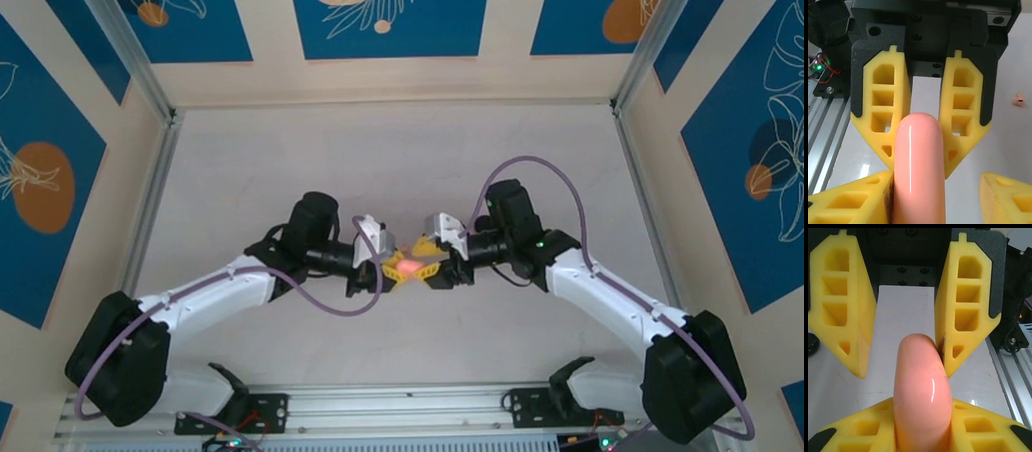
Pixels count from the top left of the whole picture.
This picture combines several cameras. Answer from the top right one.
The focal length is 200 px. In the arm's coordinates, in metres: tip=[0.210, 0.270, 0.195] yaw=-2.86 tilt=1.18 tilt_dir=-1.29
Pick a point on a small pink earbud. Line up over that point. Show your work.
Small pink earbud: pixel (1018, 99)
Going straight down, the gripper lands at: (939, 181)
Gap right in the picture ≈ 0.141 m
Gap up in the picture ≈ 0.212 m
Picture right, in the arm's axes = (cos(yaw), sin(yaw)) = (cos(-2.86), sin(-2.86)) = (-0.961, -0.278)
Picture up, in the arm's axes = (-sin(yaw), cos(yaw)) = (0.278, -0.961)
Move = gap right · picture right + gap up · picture up = 0.141 · (-0.961, -0.278) + 0.212 · (0.278, -0.961) = (-0.077, -0.243) m
Goal = tip + move = (0.210, 0.270) + (-0.077, -0.243) = (0.133, 0.027) m
Distance to move = √((-0.077)² + (-0.243)²) = 0.255 m
Lined up to begin with (within 0.02 m)? 0.255 ≥ 0.02, so no
